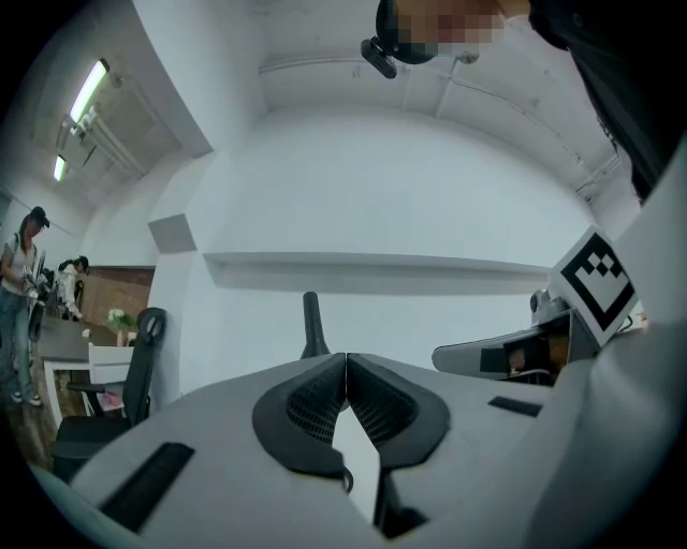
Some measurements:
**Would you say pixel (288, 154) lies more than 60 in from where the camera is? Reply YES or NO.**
NO

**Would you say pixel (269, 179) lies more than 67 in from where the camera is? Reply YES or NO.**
NO

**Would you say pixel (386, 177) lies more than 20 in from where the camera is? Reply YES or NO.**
YES

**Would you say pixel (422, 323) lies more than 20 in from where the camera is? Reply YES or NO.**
YES

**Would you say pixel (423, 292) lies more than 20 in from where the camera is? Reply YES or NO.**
YES

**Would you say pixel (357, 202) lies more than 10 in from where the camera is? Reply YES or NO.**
YES

